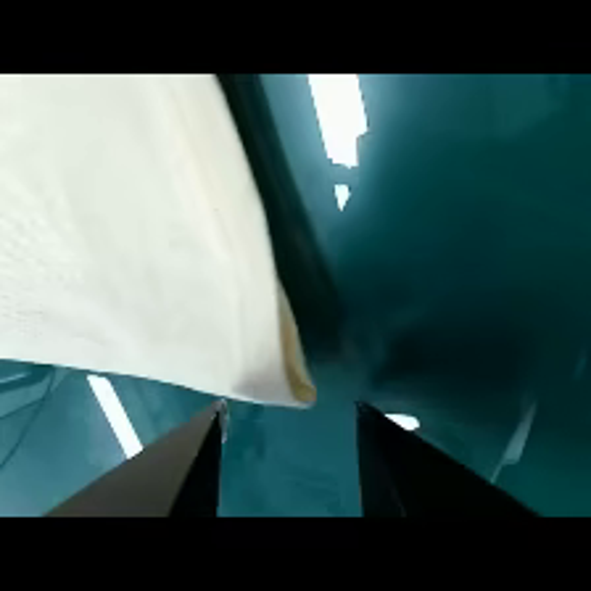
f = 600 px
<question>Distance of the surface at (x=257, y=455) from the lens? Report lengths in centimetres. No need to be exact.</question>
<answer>Close to 22cm.</answer>
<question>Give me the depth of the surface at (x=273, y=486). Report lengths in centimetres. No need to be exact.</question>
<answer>Its depth is about 22cm.</answer>
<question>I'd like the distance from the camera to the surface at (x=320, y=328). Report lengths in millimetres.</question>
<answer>I'd estimate 171mm.</answer>
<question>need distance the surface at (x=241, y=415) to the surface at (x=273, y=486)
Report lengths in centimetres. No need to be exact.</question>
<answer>Roughly 3cm in a straight line.</answer>
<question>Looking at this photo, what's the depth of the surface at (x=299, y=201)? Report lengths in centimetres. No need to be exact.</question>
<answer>15cm or so.</answer>
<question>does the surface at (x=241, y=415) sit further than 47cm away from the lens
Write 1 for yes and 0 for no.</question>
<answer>0</answer>
